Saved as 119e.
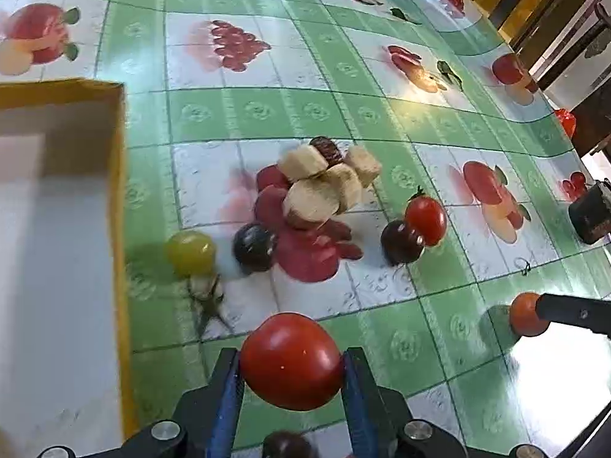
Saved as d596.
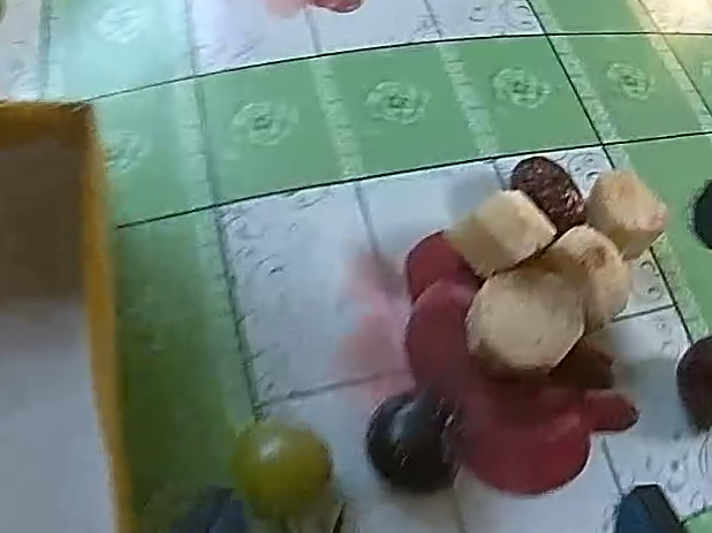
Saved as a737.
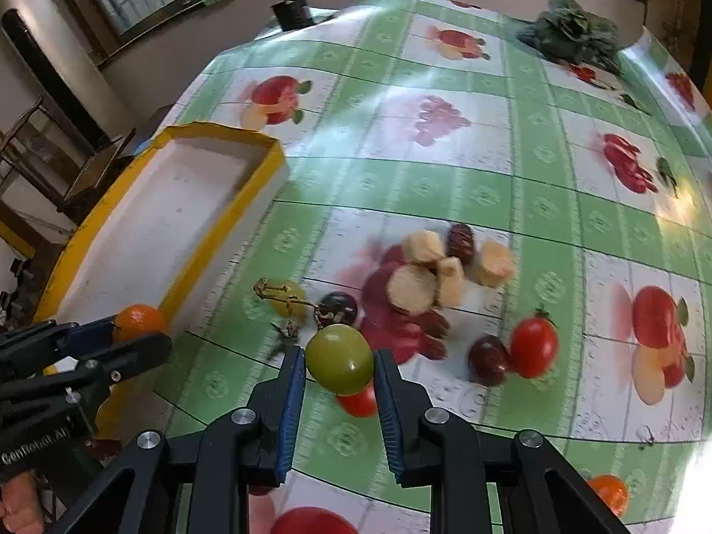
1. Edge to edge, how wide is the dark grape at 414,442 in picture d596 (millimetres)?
22 mm.
